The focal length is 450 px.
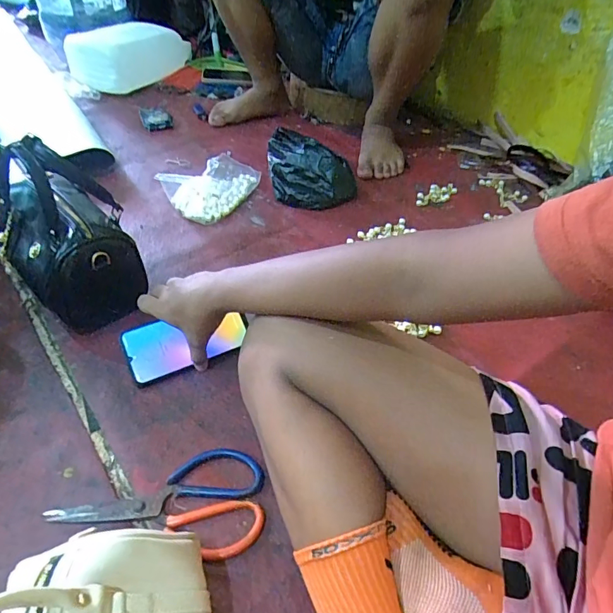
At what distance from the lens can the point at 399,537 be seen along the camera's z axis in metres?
0.396

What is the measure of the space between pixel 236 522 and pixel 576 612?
1.011 ft

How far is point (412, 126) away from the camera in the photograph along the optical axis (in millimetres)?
1264

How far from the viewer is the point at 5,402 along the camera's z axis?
0.563m

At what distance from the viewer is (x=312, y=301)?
0.408 metres

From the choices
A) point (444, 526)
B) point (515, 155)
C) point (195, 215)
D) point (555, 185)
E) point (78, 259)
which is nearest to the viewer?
point (444, 526)

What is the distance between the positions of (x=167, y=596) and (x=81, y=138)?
0.975 meters

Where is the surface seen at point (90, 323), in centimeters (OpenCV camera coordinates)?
(-31.2, 2.5, 64.4)

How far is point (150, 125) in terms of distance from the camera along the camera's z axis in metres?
1.114

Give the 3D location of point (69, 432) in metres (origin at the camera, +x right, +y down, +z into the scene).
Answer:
(-0.284, 0.151, 0.537)

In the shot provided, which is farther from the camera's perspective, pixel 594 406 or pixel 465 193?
pixel 465 193

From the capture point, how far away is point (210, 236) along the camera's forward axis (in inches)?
31.78

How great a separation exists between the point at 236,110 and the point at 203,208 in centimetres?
43.5

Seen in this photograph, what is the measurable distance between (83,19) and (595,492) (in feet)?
5.548

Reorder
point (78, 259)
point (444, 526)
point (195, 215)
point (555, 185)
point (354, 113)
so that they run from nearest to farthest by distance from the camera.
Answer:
point (444, 526) → point (78, 259) → point (195, 215) → point (555, 185) → point (354, 113)

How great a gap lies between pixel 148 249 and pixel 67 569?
1.910 feet

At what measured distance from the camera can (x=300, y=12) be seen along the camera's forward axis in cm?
102.5

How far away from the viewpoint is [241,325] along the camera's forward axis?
61.0 cm

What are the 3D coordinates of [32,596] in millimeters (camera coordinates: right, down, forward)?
(-168, 178, 274)

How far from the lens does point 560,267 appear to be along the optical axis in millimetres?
254

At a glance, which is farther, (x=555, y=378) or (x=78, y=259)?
(x=555, y=378)

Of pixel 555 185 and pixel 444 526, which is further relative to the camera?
pixel 555 185

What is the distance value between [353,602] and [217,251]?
57.1cm
